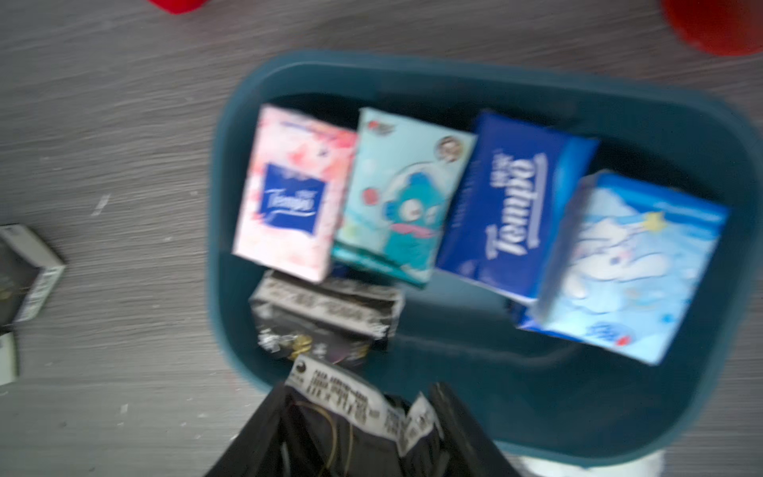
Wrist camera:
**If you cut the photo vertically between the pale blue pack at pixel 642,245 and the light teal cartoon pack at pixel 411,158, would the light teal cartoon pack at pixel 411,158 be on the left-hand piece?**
yes

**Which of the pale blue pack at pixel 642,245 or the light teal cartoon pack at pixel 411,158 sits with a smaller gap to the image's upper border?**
the light teal cartoon pack

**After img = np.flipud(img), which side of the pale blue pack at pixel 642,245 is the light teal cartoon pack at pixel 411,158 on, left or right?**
left

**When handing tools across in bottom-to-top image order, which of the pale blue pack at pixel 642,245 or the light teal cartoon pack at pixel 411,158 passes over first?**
the pale blue pack

